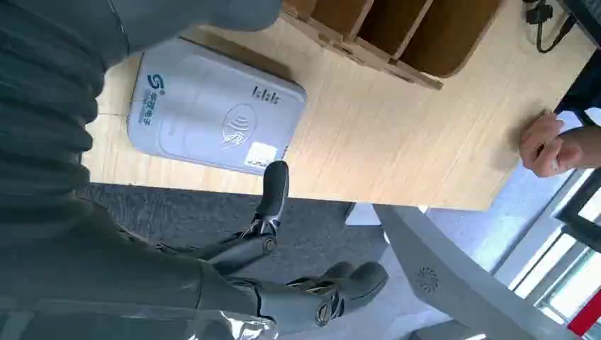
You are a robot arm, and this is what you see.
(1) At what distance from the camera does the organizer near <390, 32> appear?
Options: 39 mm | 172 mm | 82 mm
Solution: 172 mm
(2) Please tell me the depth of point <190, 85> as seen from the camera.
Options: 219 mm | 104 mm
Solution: 219 mm
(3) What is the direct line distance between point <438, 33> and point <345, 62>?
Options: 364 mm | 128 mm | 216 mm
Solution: 128 mm
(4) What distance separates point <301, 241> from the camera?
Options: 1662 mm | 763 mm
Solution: 1662 mm
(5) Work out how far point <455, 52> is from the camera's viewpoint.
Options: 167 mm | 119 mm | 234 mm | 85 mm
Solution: 167 mm
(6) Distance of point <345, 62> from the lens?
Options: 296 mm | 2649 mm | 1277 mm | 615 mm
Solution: 296 mm
